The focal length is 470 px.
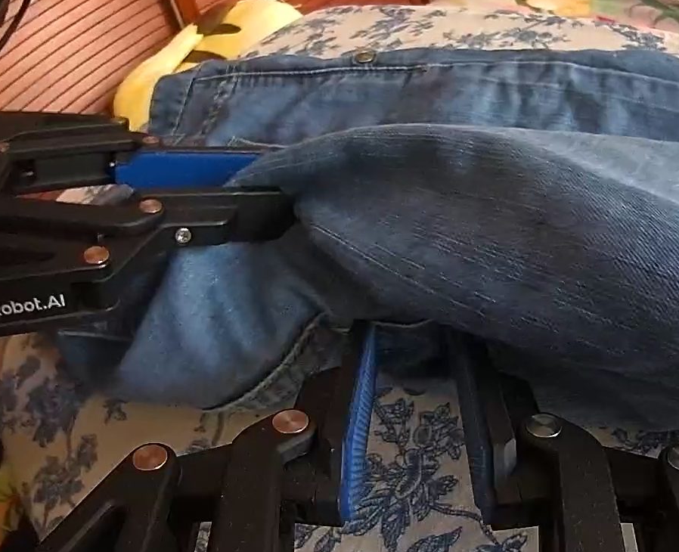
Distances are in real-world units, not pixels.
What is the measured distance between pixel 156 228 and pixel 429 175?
0.074m

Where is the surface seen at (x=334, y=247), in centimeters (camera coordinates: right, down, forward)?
(-0.1, -0.7, 11.3)

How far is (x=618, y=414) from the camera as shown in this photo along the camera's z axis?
10.1 cm

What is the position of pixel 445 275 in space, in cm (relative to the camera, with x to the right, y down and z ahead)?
(2.2, 0.0, 9.5)

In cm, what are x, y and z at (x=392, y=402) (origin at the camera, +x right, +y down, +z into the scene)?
(1.7, 4.2, 15.1)

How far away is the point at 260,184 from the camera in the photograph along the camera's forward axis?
0.136m

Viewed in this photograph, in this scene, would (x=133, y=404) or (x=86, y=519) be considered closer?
(x=86, y=519)

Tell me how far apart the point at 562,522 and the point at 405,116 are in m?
0.178

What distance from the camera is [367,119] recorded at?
0.207 metres

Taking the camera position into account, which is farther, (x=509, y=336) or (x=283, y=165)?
(x=283, y=165)

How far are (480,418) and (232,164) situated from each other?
11.6 centimetres

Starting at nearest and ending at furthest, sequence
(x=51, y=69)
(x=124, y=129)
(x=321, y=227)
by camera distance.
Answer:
(x=321, y=227), (x=124, y=129), (x=51, y=69)

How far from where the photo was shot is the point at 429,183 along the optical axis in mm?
102

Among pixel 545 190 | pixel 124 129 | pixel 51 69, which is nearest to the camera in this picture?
pixel 545 190

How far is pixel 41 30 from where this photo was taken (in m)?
0.597

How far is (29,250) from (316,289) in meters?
0.079

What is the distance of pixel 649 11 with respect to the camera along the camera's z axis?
0.790 m

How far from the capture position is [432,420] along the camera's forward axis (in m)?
0.142

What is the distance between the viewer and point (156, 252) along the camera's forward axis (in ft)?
0.402

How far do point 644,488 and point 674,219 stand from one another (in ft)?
0.167

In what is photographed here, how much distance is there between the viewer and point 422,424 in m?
0.142

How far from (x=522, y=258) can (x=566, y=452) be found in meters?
0.039

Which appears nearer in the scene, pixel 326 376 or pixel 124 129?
pixel 326 376
